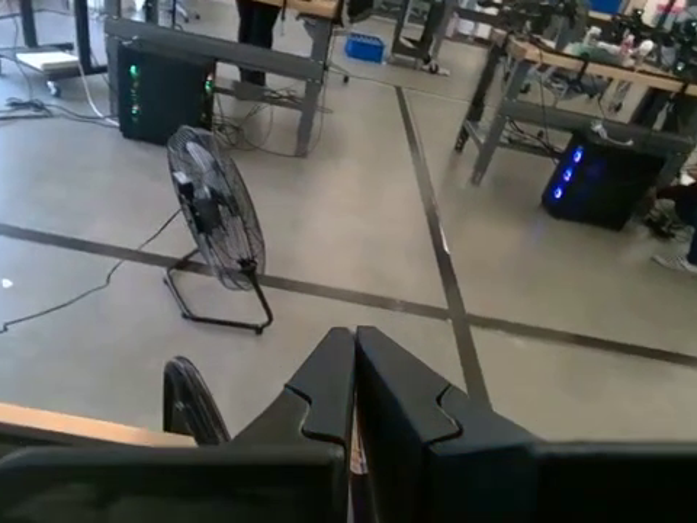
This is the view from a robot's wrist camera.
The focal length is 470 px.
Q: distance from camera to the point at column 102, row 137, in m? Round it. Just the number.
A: 2.50
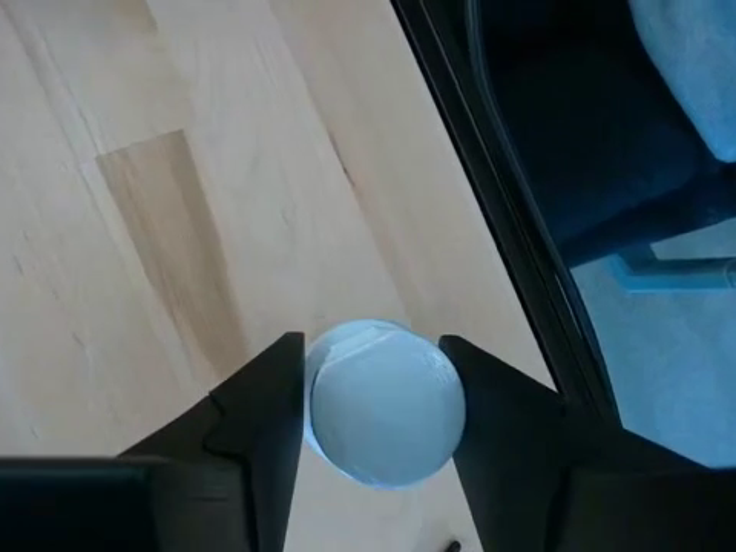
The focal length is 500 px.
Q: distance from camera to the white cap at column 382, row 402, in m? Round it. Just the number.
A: 0.09
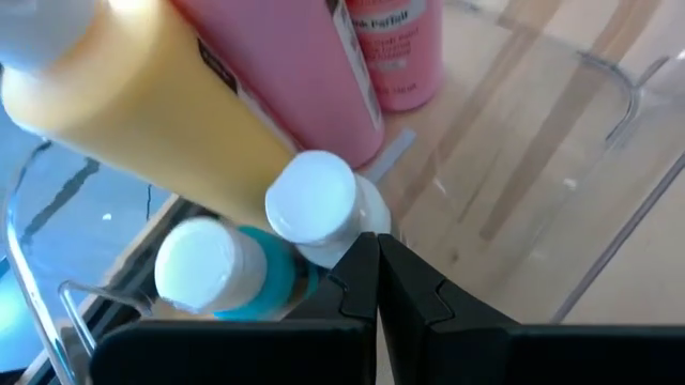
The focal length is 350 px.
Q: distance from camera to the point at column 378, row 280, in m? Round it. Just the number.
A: 0.08
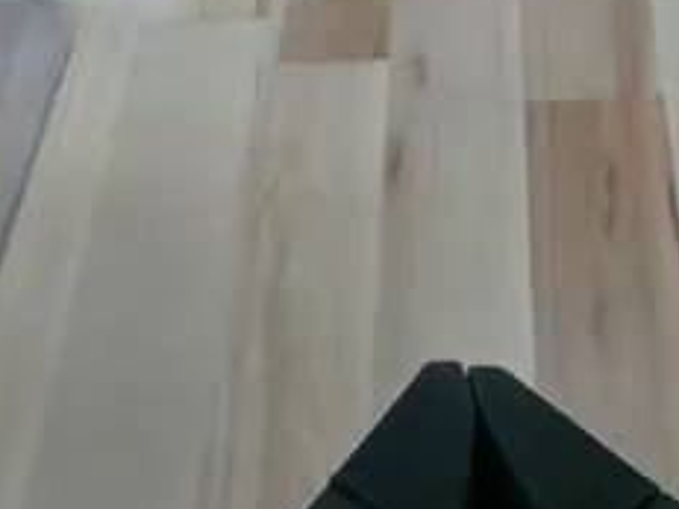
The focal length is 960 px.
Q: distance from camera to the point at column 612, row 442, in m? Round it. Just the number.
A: 0.24
